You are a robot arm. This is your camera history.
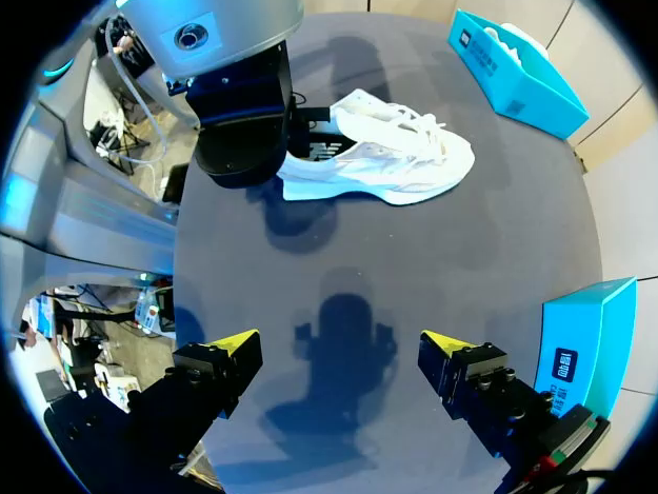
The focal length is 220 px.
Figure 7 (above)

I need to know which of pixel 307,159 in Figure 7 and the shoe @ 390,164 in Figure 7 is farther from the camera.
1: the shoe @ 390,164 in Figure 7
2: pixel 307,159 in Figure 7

2: pixel 307,159 in Figure 7

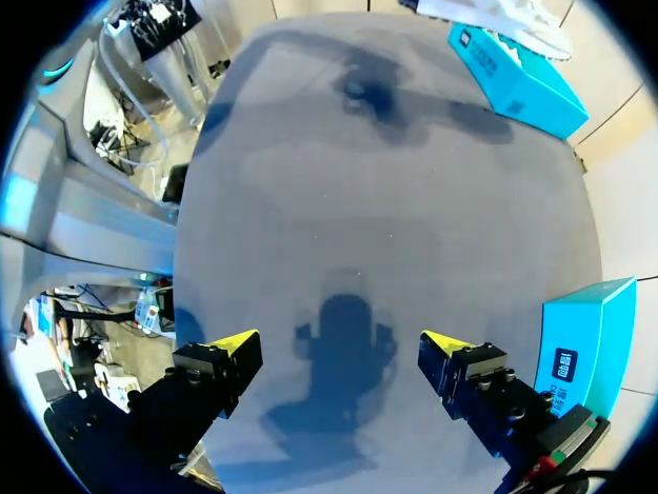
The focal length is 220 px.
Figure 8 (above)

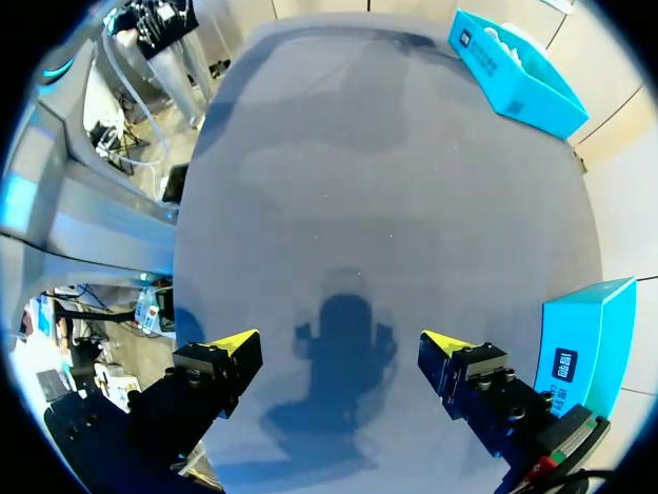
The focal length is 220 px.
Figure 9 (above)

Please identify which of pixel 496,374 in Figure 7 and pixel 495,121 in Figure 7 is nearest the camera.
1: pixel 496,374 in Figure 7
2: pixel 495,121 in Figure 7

1: pixel 496,374 in Figure 7

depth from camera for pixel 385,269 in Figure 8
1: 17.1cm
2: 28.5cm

2: 28.5cm

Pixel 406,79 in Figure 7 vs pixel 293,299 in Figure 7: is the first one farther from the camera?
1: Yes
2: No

1: Yes

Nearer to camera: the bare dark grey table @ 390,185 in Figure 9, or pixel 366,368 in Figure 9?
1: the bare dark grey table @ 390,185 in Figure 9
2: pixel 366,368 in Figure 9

2: pixel 366,368 in Figure 9

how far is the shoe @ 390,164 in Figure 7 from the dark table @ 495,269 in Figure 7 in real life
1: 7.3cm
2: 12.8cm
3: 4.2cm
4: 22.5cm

4: 22.5cm

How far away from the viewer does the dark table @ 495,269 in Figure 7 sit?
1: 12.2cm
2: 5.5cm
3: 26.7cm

3: 26.7cm

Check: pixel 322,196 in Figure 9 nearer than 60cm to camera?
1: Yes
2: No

1: Yes

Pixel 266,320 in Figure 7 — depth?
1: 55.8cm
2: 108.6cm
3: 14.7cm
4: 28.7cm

4: 28.7cm

